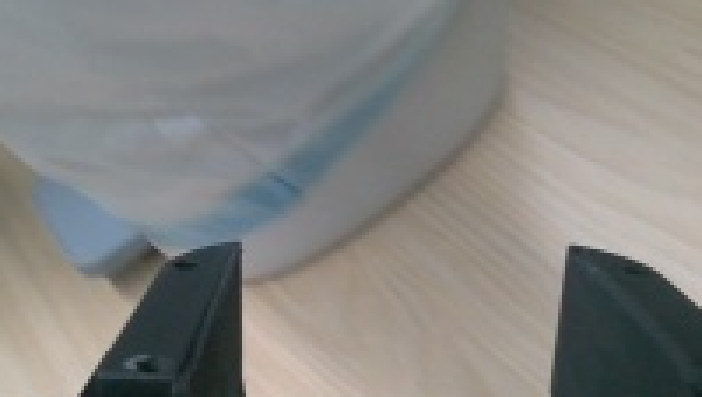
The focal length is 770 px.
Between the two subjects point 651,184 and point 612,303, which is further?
point 651,184

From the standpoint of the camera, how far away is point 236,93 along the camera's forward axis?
210 millimetres

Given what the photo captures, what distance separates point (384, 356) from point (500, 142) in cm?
10.6

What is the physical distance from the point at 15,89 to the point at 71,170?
0.133 ft

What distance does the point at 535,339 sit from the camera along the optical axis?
268 millimetres

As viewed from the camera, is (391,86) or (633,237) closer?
(391,86)

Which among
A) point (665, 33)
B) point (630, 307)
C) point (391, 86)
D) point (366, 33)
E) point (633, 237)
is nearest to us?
point (630, 307)

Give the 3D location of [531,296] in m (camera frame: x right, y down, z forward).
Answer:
(0.065, 0.036, 0.278)

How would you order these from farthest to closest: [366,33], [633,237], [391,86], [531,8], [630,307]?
[531,8]
[633,237]
[391,86]
[366,33]
[630,307]

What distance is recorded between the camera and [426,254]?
29.9 centimetres

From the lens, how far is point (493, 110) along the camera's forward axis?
333 mm

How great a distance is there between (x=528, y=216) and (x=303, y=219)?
0.09 metres

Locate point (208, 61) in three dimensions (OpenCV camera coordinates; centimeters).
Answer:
(-3.7, -3.5, 19.7)

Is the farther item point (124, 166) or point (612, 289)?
point (124, 166)

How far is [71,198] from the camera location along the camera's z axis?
323 mm

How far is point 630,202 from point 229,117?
0.524 feet

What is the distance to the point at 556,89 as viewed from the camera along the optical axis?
1.095 ft

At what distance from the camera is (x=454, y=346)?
0.897 ft

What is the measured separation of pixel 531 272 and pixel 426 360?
51 millimetres

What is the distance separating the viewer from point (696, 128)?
1.000ft

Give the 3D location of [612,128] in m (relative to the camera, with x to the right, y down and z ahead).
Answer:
(0.106, -0.028, 0.315)

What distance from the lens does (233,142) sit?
228 mm

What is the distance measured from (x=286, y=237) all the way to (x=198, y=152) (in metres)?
0.07
